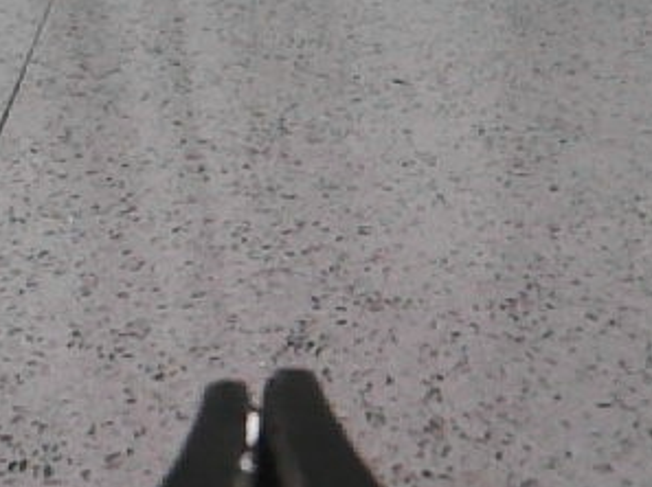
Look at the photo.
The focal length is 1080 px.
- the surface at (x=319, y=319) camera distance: 9.6 inches
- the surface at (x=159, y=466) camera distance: 8.1 inches
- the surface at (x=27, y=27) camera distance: 15.0 inches
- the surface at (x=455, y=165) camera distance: 11.9 inches
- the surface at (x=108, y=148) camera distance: 12.1 inches
